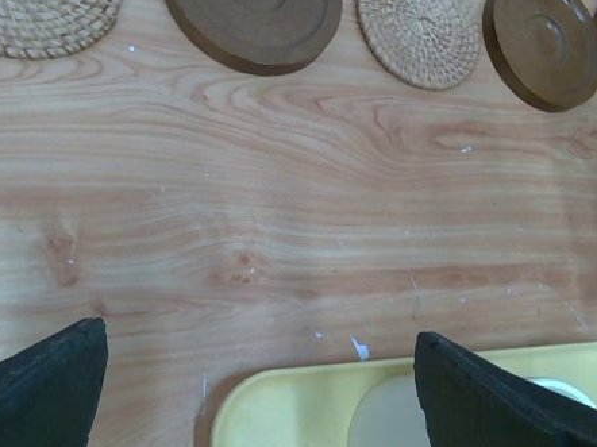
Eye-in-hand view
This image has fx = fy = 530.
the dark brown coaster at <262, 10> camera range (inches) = 12
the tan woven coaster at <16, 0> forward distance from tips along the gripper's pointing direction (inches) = 7
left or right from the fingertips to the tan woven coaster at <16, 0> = left
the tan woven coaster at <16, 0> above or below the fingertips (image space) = above
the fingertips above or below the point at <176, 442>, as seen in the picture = above
